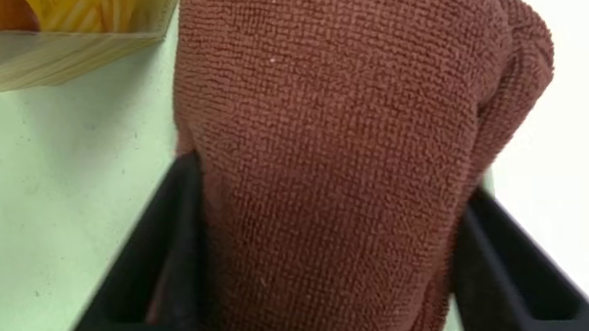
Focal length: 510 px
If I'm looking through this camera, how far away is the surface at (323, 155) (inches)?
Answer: 3.9 in or so.
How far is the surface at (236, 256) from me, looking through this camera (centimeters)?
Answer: 10.9 cm.
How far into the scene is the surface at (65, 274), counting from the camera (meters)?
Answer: I'd estimate 0.172 m.
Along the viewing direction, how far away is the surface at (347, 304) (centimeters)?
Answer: Looks like 10.6 cm.
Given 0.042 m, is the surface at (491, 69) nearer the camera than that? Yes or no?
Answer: no
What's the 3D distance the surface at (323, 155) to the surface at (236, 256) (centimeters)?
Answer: Estimated: 3.0 cm.
